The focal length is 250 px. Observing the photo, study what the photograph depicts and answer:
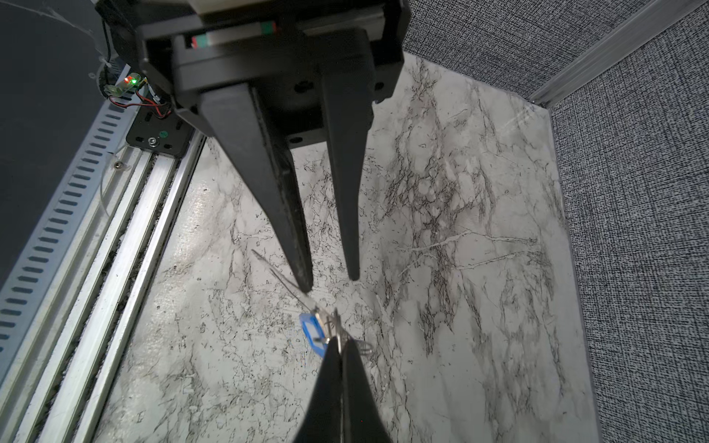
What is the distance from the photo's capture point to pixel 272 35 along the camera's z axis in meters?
0.087

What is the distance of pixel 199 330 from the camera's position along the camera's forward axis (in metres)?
0.304

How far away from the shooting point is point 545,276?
1.532 ft

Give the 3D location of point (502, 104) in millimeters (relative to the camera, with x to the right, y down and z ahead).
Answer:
(369, -235, 575)

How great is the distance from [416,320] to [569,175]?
1.643 feet

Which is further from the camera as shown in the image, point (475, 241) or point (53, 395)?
point (475, 241)

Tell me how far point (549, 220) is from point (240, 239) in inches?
23.32

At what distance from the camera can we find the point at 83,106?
0.340 m

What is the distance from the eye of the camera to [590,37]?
527mm

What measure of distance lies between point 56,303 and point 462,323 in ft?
1.736

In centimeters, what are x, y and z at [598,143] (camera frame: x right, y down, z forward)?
(54.6, -13.9, 53.0)

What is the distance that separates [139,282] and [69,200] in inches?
5.11

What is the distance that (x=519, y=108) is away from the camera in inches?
23.17

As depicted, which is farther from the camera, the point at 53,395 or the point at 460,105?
the point at 460,105

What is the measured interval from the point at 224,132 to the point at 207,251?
28.9 cm

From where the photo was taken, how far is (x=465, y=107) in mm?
540

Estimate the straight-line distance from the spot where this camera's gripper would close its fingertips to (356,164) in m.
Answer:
0.068

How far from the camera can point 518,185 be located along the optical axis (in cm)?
51.5

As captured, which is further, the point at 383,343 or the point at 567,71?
the point at 567,71

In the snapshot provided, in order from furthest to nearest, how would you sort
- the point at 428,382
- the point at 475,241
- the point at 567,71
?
the point at 567,71 > the point at 475,241 > the point at 428,382

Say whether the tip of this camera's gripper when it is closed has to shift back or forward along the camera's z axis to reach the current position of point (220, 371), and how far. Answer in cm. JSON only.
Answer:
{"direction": "forward", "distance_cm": 20.4}

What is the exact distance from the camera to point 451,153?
1.612 feet

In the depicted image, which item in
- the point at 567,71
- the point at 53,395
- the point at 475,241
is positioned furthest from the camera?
the point at 567,71

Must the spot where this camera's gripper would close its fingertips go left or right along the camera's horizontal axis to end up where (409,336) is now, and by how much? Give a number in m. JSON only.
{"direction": "right", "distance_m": 0.099}

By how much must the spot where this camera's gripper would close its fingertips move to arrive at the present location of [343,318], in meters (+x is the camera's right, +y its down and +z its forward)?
(0.001, 0.090, 0.258)

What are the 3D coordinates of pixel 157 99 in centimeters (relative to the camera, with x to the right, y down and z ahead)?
(-26.7, -15.2, 35.6)

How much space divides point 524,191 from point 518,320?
0.245 meters
